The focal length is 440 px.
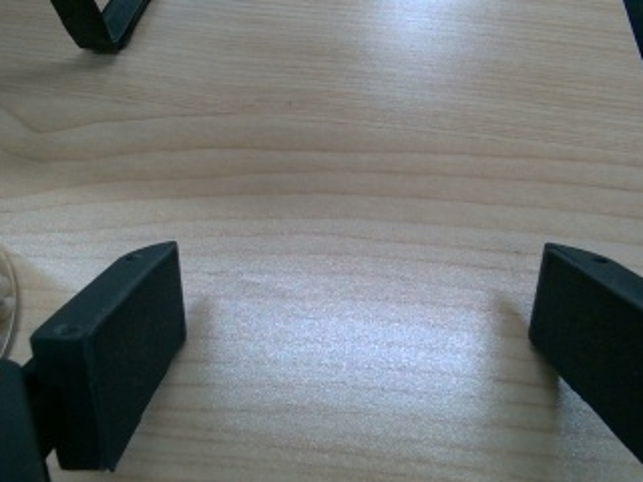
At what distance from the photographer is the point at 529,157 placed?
4.99 inches

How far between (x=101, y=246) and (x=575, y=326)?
0.11 metres

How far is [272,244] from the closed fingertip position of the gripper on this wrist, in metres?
0.02

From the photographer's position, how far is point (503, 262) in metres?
0.11

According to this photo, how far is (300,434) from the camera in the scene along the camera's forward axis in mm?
91

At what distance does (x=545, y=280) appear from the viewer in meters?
0.09

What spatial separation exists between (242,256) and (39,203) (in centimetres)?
5.9

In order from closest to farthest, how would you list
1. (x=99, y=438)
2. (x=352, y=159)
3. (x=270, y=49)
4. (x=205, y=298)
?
(x=99, y=438) < (x=205, y=298) < (x=352, y=159) < (x=270, y=49)

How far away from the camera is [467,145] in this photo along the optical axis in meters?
0.13

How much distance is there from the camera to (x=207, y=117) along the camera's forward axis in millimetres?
133

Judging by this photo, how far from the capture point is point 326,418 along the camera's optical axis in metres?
0.09

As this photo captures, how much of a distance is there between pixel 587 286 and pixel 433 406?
40 mm

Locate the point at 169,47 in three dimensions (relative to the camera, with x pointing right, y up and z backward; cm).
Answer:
(-5.2, 6.7, -14.8)

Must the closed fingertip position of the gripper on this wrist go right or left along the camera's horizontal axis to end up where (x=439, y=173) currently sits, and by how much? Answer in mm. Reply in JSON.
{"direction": "right", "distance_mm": 25}

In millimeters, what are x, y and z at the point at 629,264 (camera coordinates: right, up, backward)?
(78, -6, -111)

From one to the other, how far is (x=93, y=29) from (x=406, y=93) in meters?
0.10

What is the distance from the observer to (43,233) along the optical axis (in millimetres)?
114

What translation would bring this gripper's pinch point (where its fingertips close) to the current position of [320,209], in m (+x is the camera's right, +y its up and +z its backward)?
(-0.008, 0.017, -0.005)

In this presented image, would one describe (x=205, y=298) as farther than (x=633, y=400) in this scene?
Yes

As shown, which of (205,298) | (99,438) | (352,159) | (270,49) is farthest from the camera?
(270,49)

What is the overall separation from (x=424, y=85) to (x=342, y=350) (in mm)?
90

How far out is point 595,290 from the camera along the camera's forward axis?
0.07m

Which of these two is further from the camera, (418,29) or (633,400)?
(418,29)

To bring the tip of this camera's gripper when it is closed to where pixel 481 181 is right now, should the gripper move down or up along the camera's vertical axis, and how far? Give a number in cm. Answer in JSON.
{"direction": "up", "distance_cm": 2.5}

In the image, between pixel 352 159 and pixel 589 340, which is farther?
pixel 352 159

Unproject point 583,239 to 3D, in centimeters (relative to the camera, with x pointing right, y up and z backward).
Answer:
(6.9, 0.0, -11.4)

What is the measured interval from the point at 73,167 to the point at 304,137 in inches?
2.64
